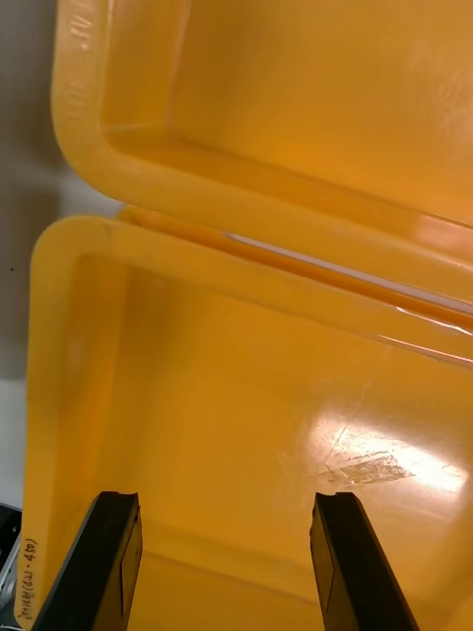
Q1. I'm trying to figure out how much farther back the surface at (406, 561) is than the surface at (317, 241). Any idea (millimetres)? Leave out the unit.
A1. 157

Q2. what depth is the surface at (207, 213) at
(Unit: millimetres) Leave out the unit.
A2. 129

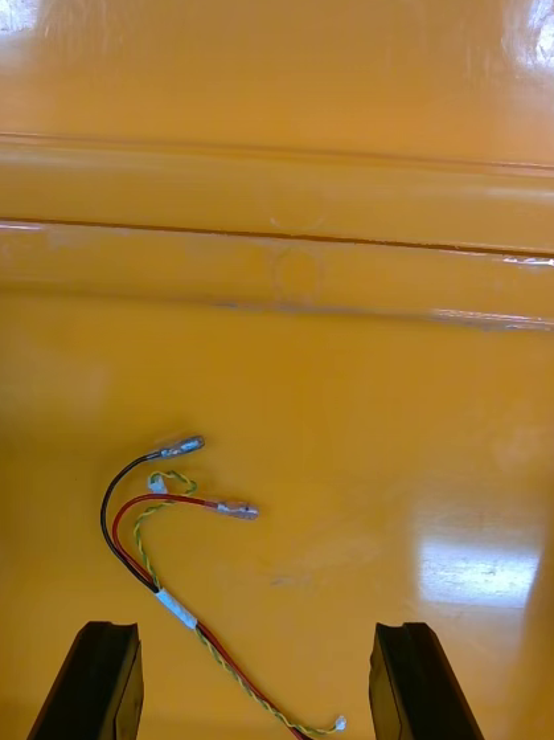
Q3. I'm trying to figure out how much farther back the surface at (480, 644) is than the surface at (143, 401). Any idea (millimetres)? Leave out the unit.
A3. 35

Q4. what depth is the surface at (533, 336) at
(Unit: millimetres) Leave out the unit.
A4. 185

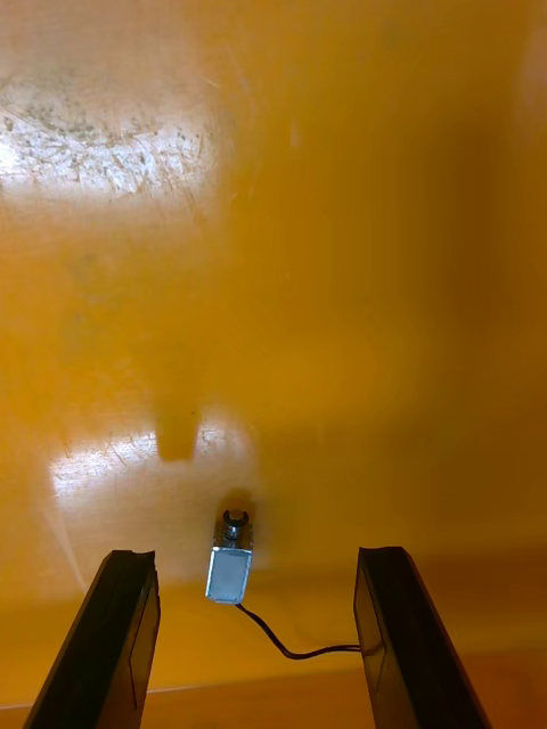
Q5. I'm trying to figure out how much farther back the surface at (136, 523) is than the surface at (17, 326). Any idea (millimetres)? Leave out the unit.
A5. 25

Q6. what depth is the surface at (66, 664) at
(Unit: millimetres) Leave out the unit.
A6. 75

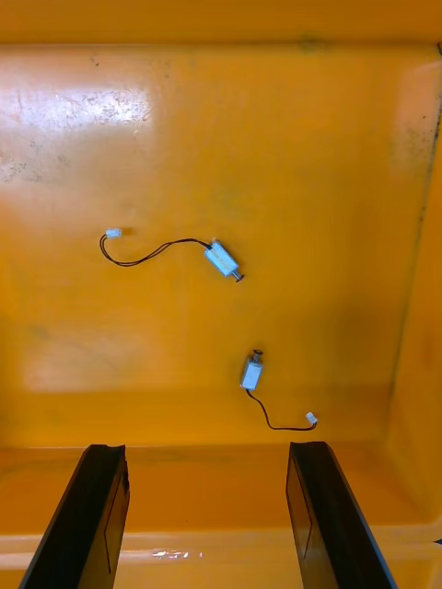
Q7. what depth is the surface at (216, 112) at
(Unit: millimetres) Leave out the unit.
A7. 204

